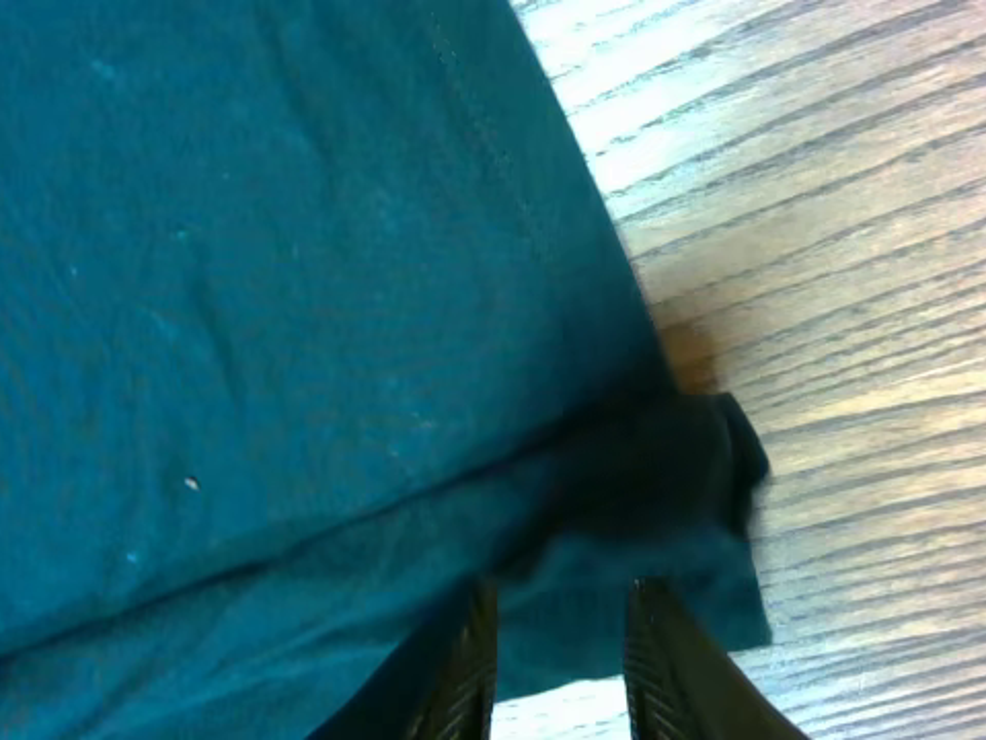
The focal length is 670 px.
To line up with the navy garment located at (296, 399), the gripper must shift left.
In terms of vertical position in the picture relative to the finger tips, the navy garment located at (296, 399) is further up.
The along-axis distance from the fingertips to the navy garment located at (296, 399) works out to 3.5 in.
